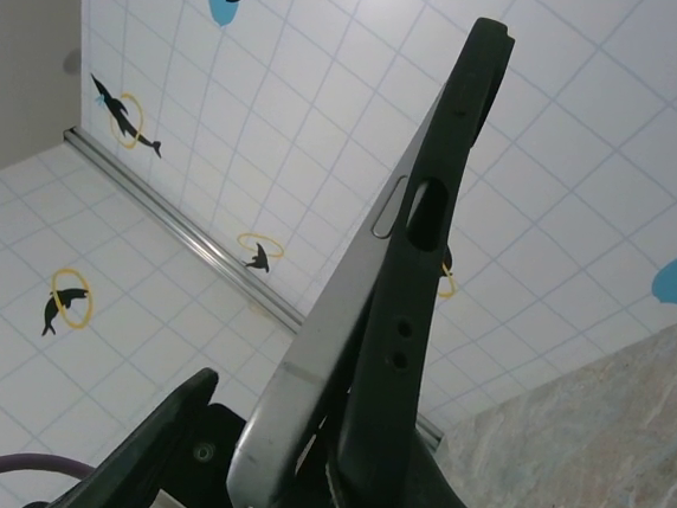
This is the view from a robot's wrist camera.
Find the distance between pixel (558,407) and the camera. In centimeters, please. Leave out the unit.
59.3

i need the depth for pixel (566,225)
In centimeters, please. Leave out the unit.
53.0

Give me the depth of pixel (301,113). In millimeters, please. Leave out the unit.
642

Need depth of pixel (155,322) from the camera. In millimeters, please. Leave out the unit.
829

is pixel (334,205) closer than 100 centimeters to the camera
Yes

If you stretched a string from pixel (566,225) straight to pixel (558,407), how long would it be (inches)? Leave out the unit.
9.6

